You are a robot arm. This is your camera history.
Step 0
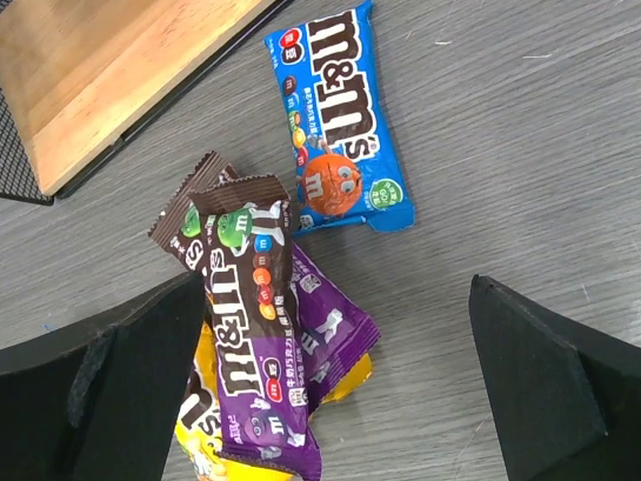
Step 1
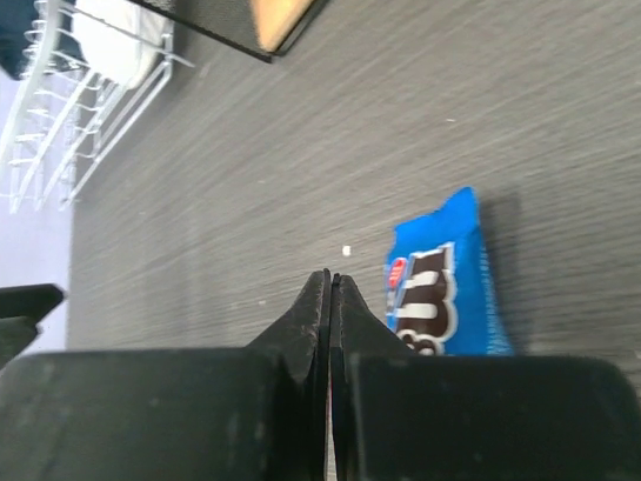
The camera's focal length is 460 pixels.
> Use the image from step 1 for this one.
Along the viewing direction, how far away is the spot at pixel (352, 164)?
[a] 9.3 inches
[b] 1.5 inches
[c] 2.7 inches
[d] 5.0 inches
a
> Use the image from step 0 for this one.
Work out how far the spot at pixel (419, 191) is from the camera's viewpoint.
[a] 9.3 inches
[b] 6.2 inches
a
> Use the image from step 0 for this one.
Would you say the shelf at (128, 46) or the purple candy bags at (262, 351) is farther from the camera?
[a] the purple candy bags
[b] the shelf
b
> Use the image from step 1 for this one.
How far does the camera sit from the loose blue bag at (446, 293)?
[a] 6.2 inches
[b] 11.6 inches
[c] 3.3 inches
a
